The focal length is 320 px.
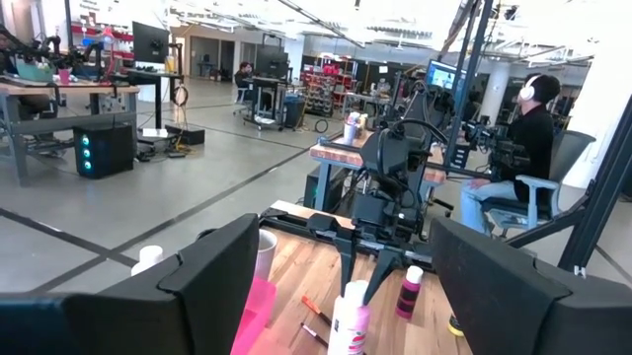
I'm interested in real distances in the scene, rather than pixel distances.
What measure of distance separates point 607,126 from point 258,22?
201.49 inches

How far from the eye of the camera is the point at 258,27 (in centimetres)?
536.5

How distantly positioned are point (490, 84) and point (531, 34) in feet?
2.637

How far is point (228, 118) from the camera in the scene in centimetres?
616.8

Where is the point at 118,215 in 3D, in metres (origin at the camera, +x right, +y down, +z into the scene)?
(-1.638, 0.289, 2.613)

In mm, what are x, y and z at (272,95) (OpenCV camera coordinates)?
(-818, -1523, 5702)

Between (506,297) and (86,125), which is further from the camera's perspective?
(86,125)

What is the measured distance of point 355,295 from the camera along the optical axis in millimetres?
425

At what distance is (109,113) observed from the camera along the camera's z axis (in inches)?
131.48

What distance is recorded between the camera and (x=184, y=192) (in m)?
3.221

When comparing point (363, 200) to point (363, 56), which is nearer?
point (363, 200)

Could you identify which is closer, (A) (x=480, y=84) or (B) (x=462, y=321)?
(B) (x=462, y=321)

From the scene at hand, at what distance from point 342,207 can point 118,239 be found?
1.762m

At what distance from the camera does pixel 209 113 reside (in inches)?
232.09

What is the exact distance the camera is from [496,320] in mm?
74

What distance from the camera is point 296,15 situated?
524.0 centimetres

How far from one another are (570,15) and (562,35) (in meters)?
0.235
